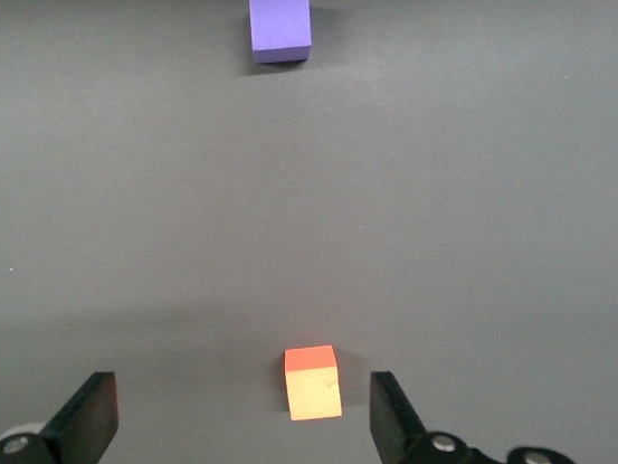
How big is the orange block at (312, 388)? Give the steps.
Actual size ≈ 8.0 cm
Endpoints: (308, 348), (316, 417)
Size in the image = √((316 - 308)² + (417 - 348)²) = 69 px
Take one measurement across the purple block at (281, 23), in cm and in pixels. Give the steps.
Actual size ≈ 6.1 cm
Endpoints: (250, 26), (309, 22)
Size in the image = √((309 - 250)² + (26 - 22)²) = 59 px
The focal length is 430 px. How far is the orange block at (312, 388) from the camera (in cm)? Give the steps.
Distance from the camera = focal length · actual size / size in the image = 430 · 8.0 / 69 = 49.9 cm
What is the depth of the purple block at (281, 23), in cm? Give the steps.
Distance from the camera = focal length · actual size / size in the image = 430 · 6.1 / 59 = 44.5 cm
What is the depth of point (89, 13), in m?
0.503
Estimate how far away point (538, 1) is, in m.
0.480
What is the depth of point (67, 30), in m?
0.507
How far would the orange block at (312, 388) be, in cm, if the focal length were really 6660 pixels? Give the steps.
Distance from the camera = focal length · actual size / size in the image = 6660 · 8.0 / 69 = 772.2 cm
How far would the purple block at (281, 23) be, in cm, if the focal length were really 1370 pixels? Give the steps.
Distance from the camera = focal length · actual size / size in the image = 1370 · 6.1 / 59 = 141.6 cm
